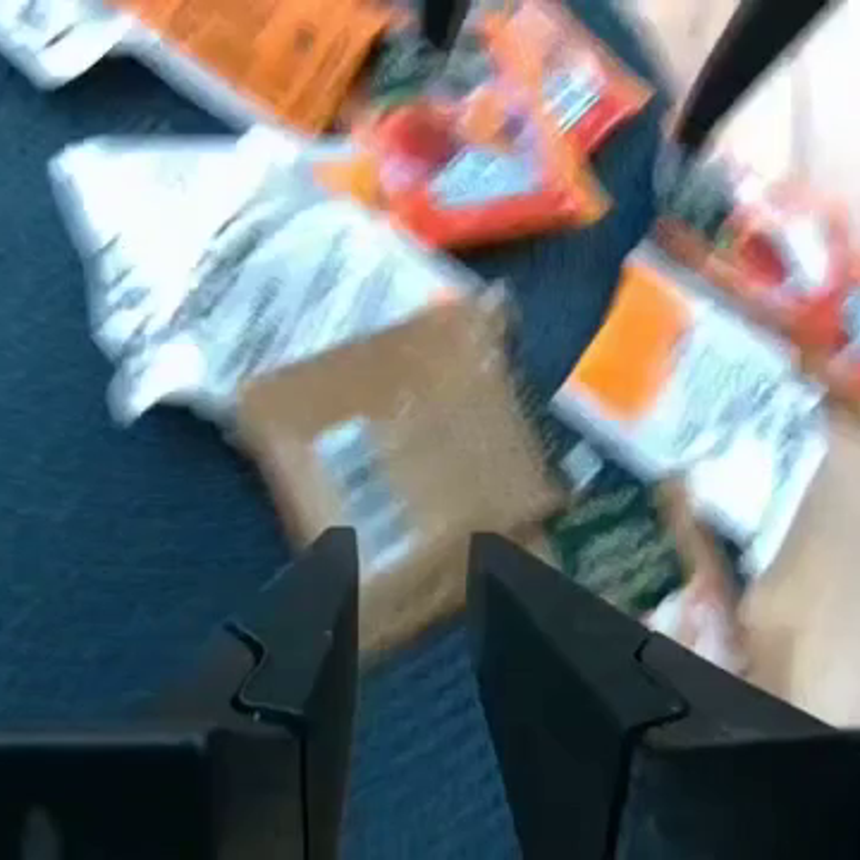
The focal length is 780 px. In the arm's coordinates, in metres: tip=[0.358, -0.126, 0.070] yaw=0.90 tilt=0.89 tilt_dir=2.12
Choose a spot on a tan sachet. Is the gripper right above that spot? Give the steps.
Tan sachet: pixel (400, 469)
Going straight down, the gripper lands at: (289, 654)
Error right in the image ~ 0.021 m
Error up in the image ~ 0.041 m
Image right, in the arm's axes = (cos(yaw), sin(yaw)) = (cos(0.90), sin(0.90)) = (0.622, 0.783)
Image up, in the arm's axes = (-sin(yaw), cos(yaw)) = (-0.783, 0.622)
Move = error right * image right + error up * image up = 0.021 * (0.622, 0.783) + 0.041 * (-0.783, 0.622) = (-0.019, 0.042) m
Goal = tip + move = (0.358, -0.126) + (-0.019, 0.042) = (0.339, -0.084) m
Distance to move = sqrt((-0.019)**2 + 0.042**2) = 0.046 m
Lined up (within 0.02 m)? 0.046 >= 0.02, so no
